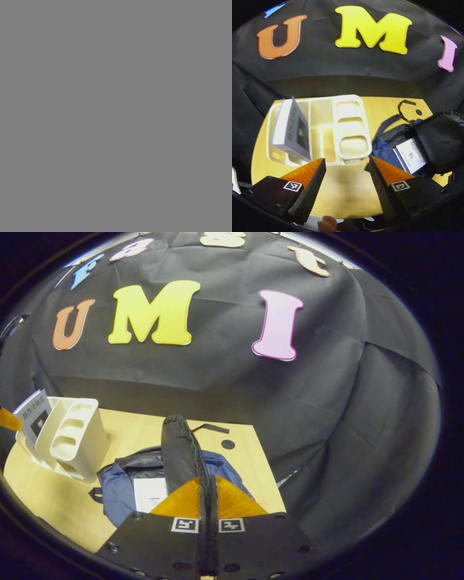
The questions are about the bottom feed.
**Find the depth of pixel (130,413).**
~66.3 cm

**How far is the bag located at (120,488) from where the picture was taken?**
~29.2 cm

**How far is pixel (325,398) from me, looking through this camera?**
~65.1 cm

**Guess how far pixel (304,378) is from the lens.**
~60.8 cm

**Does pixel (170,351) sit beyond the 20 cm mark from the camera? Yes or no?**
Yes

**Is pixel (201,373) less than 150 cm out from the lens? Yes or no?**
Yes

